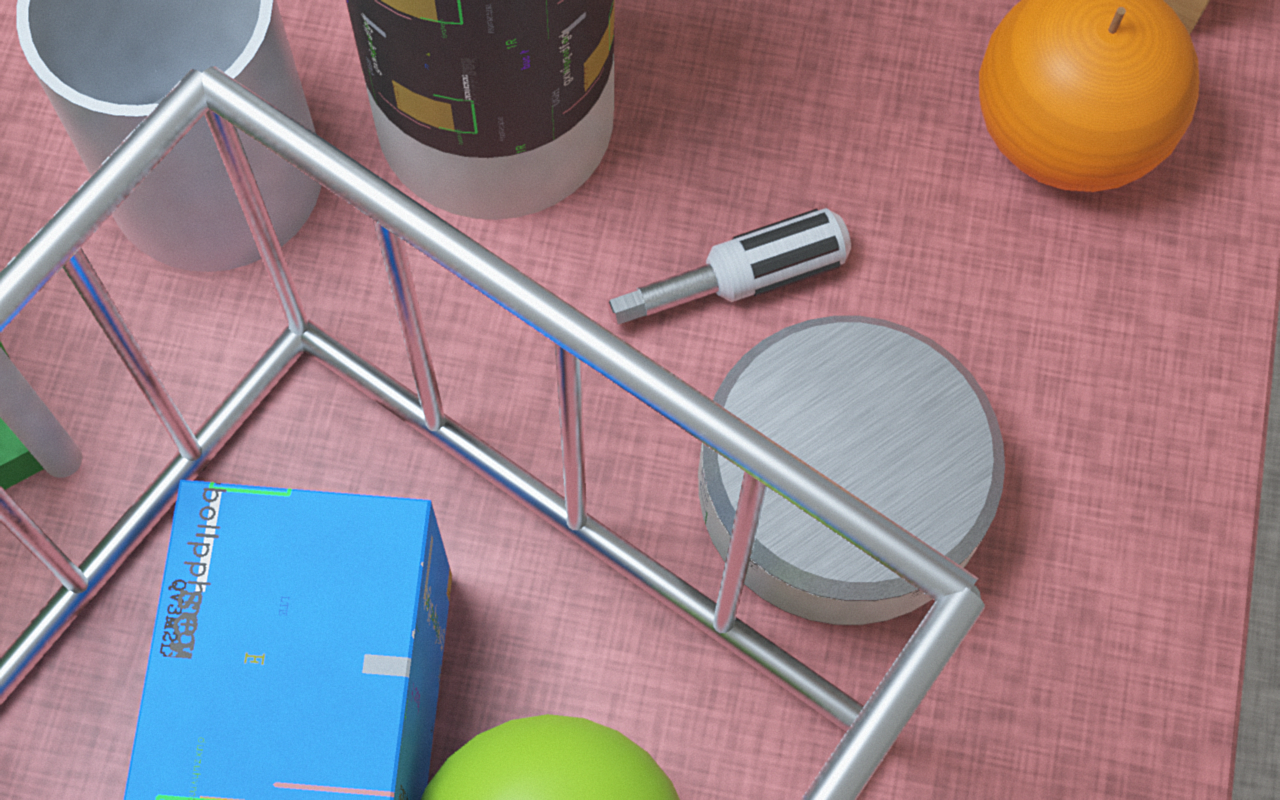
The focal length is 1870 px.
Of the two, the point at (331, 665) and the screwdriver @ (747, 265), the farther is the screwdriver @ (747, 265).
The photo places the point at (229, 693) at a depth of 17.9 inches.
Comparing how far the can @ (868, 441) and the point at (312, 795) are from the camera, the farther is the can @ (868, 441).
The camera is separated from the point at (133, 362) by 18.6 inches.
The point at (876, 482) lies at roughly 20.3 inches from the camera.
